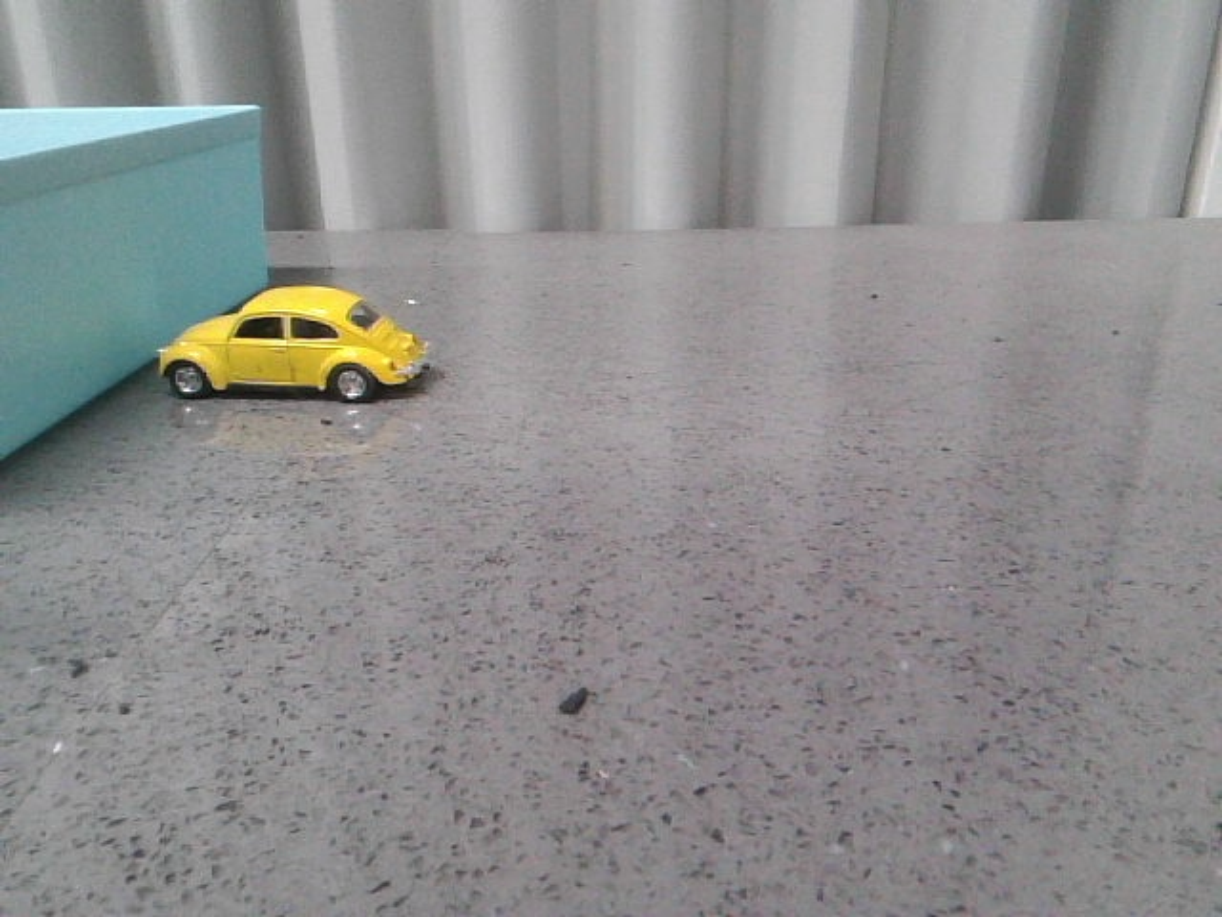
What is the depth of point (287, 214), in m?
0.801
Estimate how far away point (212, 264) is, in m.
0.490
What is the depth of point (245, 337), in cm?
38.3
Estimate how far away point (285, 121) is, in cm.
79.1
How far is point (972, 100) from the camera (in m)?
0.707
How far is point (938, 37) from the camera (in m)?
0.721
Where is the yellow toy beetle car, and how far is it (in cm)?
(333, 339), 37.9 cm
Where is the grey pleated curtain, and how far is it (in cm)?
(375, 113), 71.4 cm
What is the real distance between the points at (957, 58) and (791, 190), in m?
0.156
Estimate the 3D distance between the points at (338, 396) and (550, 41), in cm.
44.6
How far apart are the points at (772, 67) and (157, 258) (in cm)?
48.8
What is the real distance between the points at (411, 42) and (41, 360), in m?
0.490
